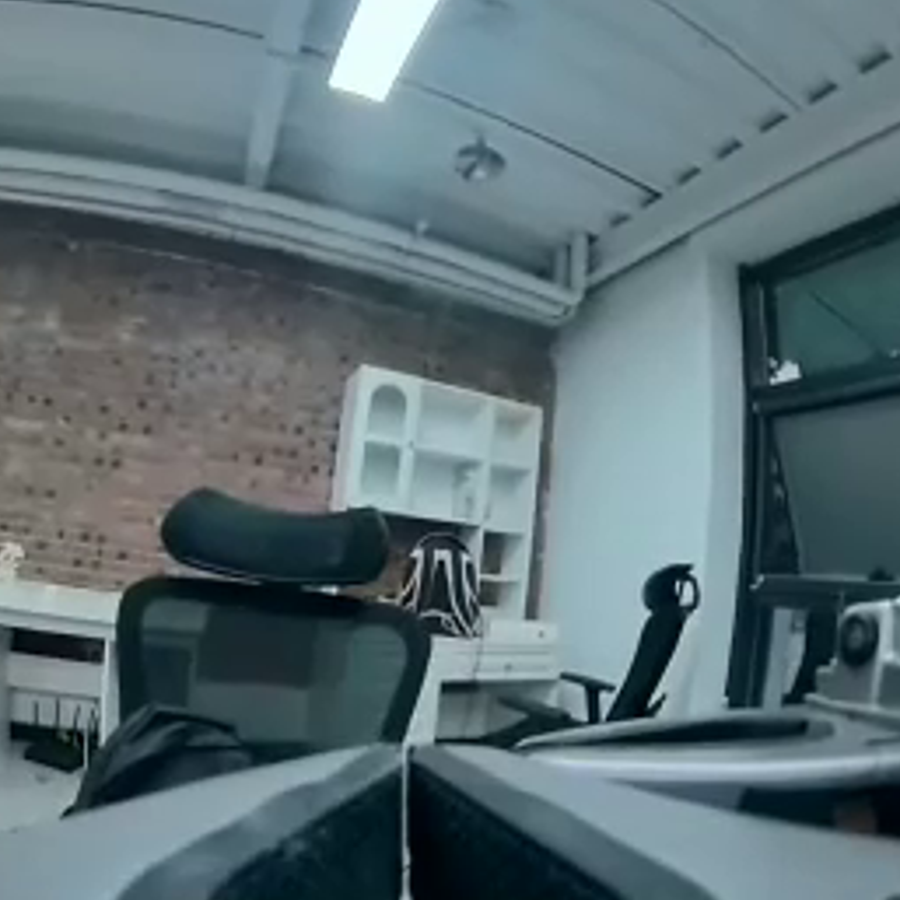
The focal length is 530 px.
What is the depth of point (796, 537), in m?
1.957
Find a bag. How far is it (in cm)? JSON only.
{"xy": [439, 576], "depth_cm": 216.2}
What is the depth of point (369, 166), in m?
2.253
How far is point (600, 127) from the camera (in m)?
1.835
